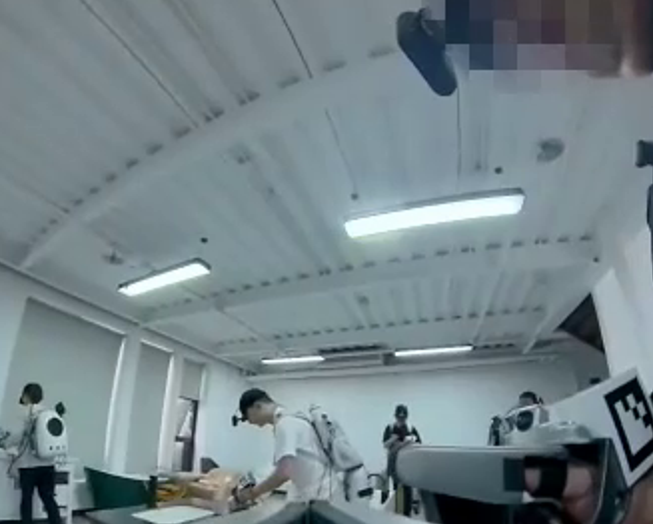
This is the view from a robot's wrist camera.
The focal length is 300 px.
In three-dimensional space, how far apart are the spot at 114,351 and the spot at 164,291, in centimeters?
about 126.0 centimeters
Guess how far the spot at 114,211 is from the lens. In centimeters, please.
about 223.9 centimeters
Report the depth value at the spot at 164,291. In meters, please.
about 3.416 meters
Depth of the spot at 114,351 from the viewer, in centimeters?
about 348.1 centimeters
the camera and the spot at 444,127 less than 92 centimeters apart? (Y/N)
N
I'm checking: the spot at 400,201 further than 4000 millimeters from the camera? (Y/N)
N
